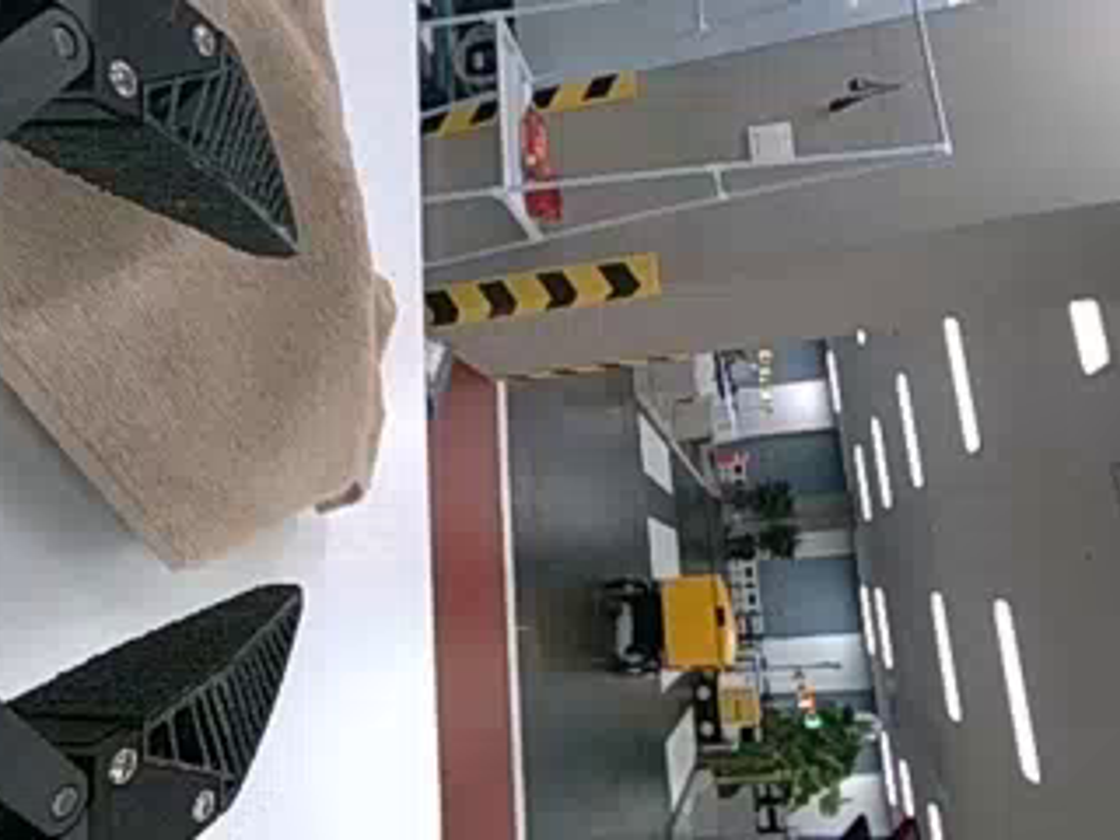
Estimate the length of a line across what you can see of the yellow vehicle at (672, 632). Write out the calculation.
Physical span ≈ 52.0 cm
Edge pixels: (672, 579), (672, 666)
Span in pixels = 666 − 579 = 87 px
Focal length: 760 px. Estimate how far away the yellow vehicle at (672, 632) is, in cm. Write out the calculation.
Depth = focal length × physical span ÷ span in pixels = 760 × 52.0 ÷ 87 = 454.3 cm
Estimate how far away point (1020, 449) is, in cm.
505.2
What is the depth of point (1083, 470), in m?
4.067
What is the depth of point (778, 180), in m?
2.110
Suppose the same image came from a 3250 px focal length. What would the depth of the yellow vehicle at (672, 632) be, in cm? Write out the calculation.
Depth = focal length × physical span ÷ span in pixels = 3250 × 52.0 ÷ 87 = 1942.5 cm
